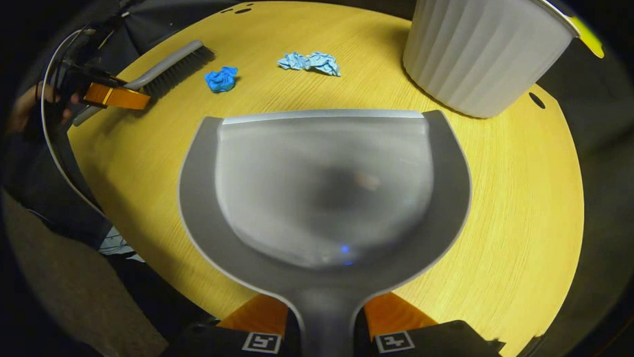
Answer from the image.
Depth reading at the spot at (444, 312), in m? Return JSON.
Answer: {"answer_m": 0.175}
Find the distance between the spot at (392, 240) and the camera. (in m) Return JSON.
Answer: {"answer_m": 0.152}
Say the depth of the spot at (398, 331). (in m) Return JSON.
Answer: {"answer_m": 0.065}
Who's farther from the camera here, the spot at (437, 72) or the spot at (310, 197)? Return JSON.
Answer: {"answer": "spot at (437, 72)"}
Which is nearer to us in this shot, the spot at (318, 38) or the spot at (454, 41)? Return JSON.
Answer: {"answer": "spot at (454, 41)"}
What's the straight distance from the spot at (398, 331) over to the spot at (444, 312), in m? Return JSON.
Answer: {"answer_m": 0.188}
